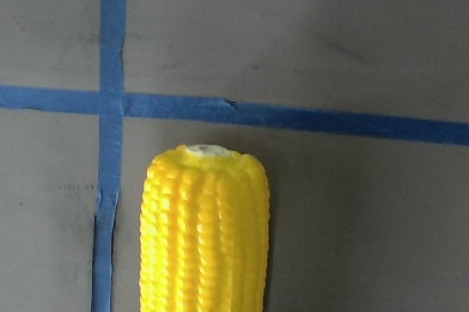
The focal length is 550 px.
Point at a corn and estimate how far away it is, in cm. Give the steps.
Position in the image: (203, 222)
Opposite edges: (141, 295), (262, 295)
Apparent size = 262 - 141 = 121 px
True size ≈ 4.9 cm
Distance from the camera = focal length · true size / apparent size = 550 · 4.9 / 121 = 22.3 cm
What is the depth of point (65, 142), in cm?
24.0
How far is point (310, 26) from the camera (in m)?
0.227
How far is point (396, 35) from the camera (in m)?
0.227
